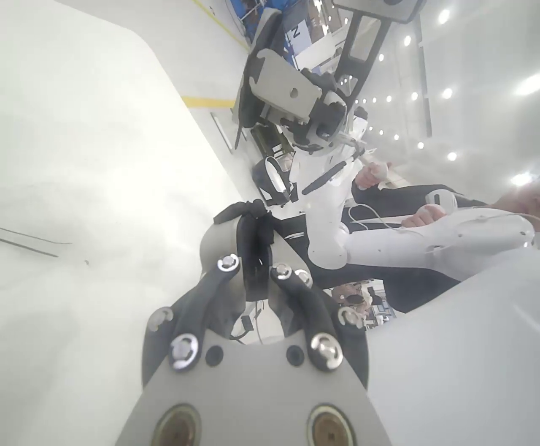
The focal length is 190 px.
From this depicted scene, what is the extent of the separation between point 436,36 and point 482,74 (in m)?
1.362

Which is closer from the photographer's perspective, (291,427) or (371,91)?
(291,427)

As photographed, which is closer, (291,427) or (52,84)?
(291,427)

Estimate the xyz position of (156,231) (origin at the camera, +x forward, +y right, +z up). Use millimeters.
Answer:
(381, -209, -20)

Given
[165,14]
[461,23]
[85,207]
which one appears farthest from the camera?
[461,23]

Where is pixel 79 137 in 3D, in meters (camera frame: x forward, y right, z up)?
(0.310, -0.297, 0.138)

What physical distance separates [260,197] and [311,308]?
2.622 m

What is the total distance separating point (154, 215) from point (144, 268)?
10.9cm

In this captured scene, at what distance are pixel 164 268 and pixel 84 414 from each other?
0.201 meters

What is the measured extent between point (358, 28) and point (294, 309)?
23.9 centimetres

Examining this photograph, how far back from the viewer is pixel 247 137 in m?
2.923

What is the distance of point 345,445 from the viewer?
42 mm

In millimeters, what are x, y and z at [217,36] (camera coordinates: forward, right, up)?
(3064, -687, 3009)

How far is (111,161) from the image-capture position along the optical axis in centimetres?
34.6

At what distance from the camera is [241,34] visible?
14.266 ft

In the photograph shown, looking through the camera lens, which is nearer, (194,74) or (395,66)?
(194,74)

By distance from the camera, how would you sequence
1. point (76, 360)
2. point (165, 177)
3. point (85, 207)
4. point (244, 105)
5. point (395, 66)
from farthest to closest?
point (395, 66)
point (165, 177)
point (85, 207)
point (76, 360)
point (244, 105)

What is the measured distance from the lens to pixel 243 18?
4.349m

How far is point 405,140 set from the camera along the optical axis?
5.248 m

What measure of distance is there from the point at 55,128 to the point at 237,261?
39.1 cm

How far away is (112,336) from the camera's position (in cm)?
26.8

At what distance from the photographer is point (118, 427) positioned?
243mm

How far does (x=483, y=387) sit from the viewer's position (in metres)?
0.178
